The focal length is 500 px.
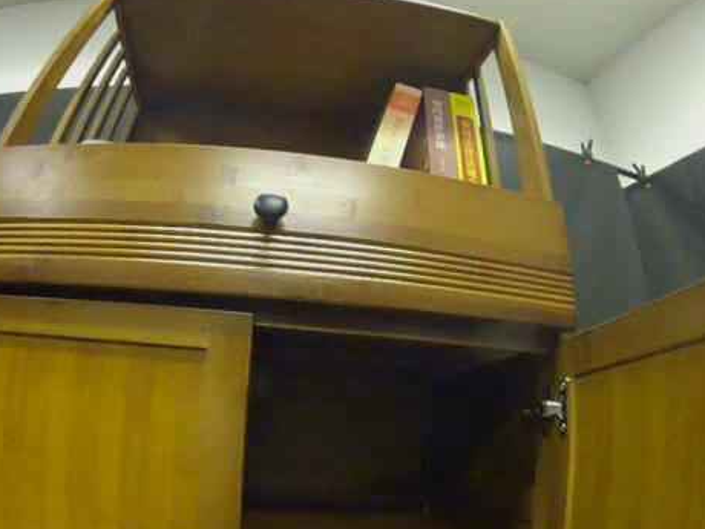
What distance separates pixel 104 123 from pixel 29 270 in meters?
0.494

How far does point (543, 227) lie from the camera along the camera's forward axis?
1.463 ft

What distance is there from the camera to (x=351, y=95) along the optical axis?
849 millimetres

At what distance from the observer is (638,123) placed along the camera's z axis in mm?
1793

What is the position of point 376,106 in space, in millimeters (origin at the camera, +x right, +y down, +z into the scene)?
(44, -337, 872)

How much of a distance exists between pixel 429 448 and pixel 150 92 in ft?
2.833

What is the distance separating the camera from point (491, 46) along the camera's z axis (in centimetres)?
70.2

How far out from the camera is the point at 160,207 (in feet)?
1.221

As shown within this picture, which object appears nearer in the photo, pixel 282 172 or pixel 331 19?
pixel 282 172

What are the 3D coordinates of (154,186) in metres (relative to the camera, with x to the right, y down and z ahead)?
(-0.161, -0.080, 0.381)

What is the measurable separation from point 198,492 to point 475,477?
327 millimetres

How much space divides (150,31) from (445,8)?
46.0cm

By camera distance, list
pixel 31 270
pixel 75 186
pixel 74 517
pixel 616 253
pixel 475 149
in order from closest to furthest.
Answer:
pixel 74 517 < pixel 31 270 < pixel 75 186 < pixel 475 149 < pixel 616 253

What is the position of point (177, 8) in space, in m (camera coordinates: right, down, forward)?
(-0.265, -0.481, 0.649)

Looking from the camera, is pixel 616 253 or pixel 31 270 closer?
pixel 31 270

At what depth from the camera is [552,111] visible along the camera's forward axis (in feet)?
6.646

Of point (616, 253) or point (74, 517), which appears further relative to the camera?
point (616, 253)

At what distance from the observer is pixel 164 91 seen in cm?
83.5

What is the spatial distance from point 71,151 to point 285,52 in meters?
0.486

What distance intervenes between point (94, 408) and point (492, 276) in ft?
1.125

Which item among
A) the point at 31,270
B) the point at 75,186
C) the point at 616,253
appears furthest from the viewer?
the point at 616,253

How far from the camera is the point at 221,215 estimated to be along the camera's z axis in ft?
1.247

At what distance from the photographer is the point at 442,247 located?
1.344 ft
